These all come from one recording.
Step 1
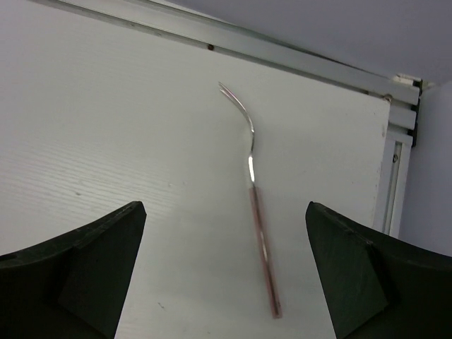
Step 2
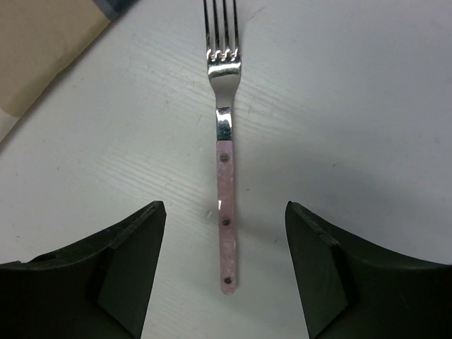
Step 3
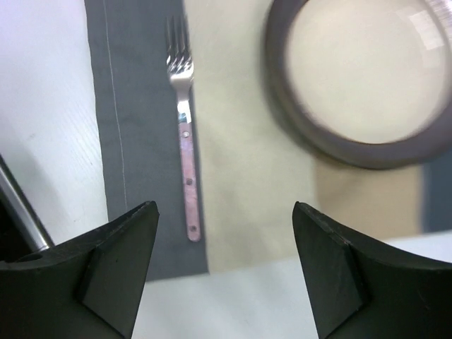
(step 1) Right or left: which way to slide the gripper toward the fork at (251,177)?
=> right
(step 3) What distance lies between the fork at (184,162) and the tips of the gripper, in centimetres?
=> 14.8cm
